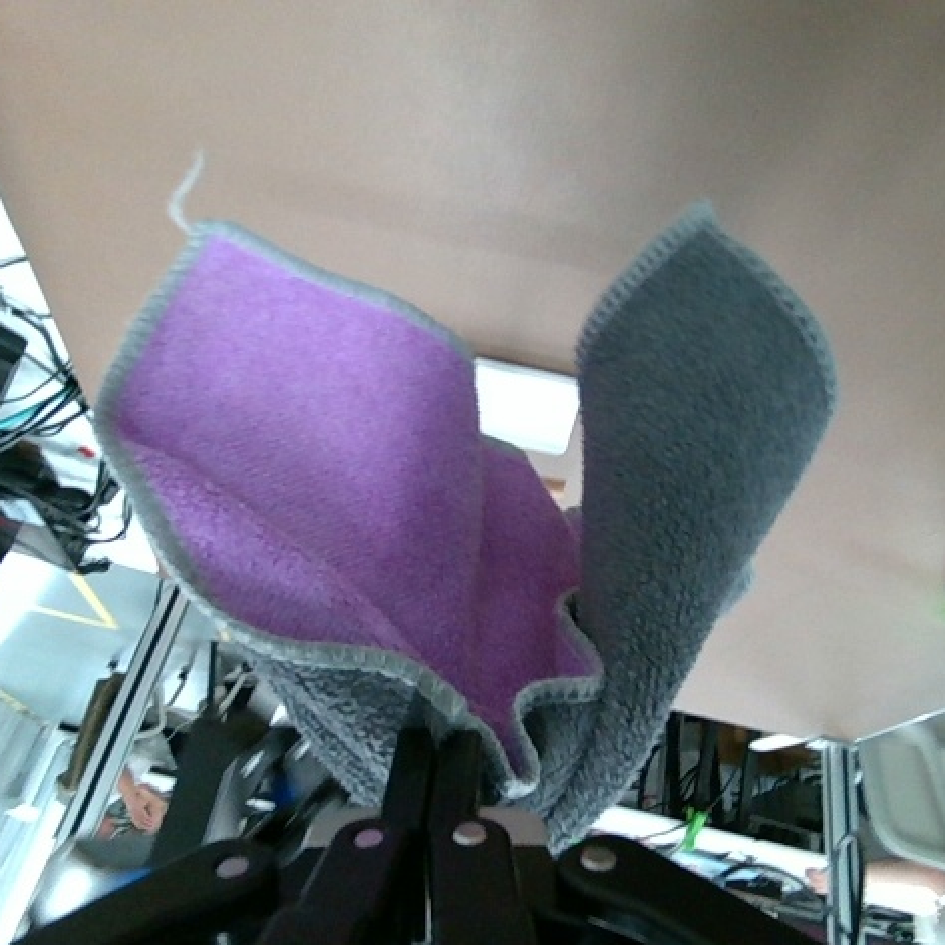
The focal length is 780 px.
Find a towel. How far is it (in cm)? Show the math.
Position in the image: (388, 560)
Opposite edges: (159, 289), (720, 611)
Size in pixels = sqrt((720 - 159)^2 + (611 - 289)^2) = 647 px
Actual size: about 14.5 cm
Distance = focal length * actual size / size in pixels = 780 * 14.5 / 647 = 17.5 cm
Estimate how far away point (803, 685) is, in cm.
113.0
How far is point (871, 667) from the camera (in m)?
1.030
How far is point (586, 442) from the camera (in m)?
0.175
